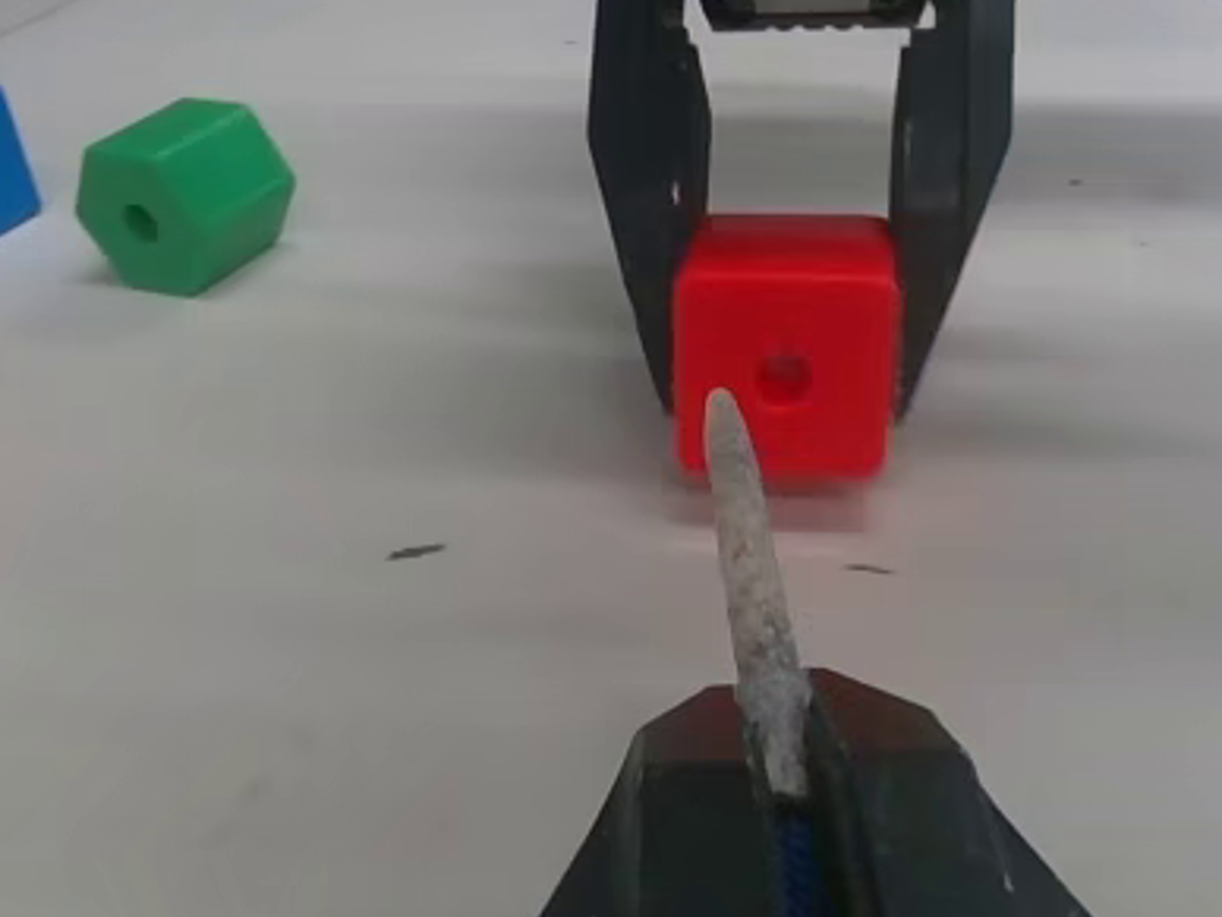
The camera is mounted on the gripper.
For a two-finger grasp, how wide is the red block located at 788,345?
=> 3.0cm
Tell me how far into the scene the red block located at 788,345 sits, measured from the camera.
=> 16.2cm
